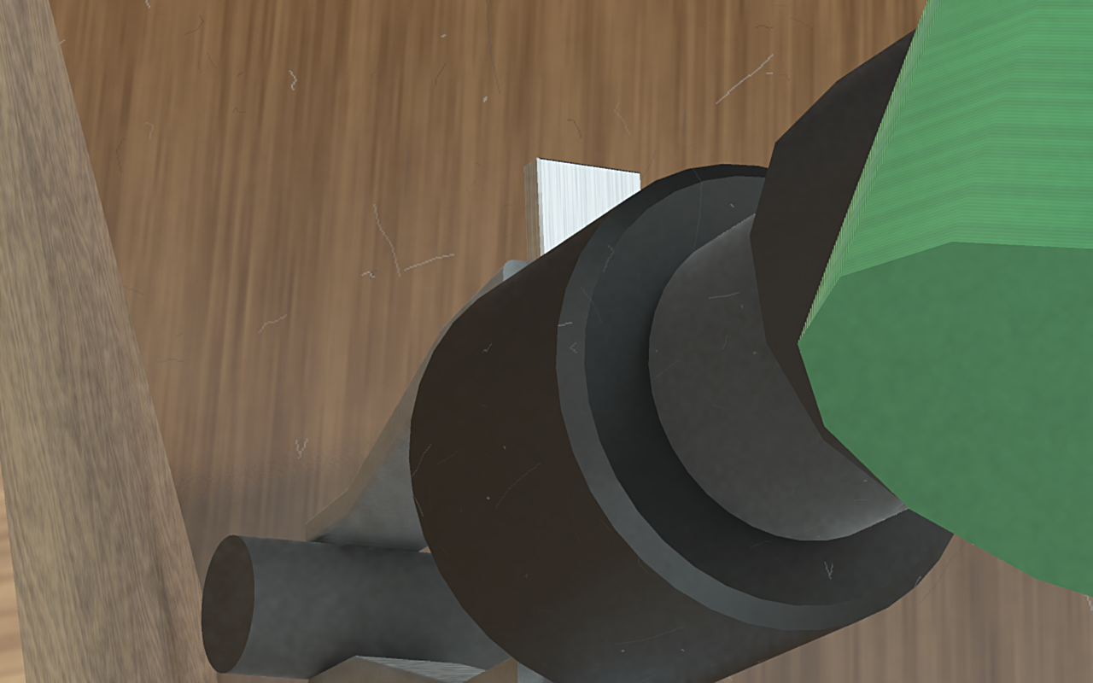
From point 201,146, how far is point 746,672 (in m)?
0.201

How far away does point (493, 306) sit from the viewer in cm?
61.2

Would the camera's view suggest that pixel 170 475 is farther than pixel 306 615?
Yes

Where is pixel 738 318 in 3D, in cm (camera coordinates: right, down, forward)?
(2.8, -0.3, 55.2)

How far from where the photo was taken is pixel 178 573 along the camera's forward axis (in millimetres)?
787

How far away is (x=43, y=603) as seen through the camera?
17.71 inches

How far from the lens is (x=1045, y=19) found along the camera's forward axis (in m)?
0.452

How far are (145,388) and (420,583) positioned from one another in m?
0.093

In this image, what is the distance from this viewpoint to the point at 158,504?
75.3 centimetres

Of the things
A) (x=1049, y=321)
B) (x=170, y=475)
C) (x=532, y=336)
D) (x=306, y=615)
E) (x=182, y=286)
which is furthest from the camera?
(x=182, y=286)

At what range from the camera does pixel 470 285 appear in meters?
0.939

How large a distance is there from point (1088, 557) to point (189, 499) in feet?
1.462

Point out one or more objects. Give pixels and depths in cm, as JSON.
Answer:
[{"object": "cylinder", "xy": [330, 609], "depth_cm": 70.6}]

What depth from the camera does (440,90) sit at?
0.967m

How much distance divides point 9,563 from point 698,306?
0.170 m

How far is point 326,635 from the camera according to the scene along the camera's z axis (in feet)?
2.316

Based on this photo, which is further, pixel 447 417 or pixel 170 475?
pixel 170 475

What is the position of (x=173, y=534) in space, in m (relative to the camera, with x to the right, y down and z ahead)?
(-0.079, 0.041, 0.796)
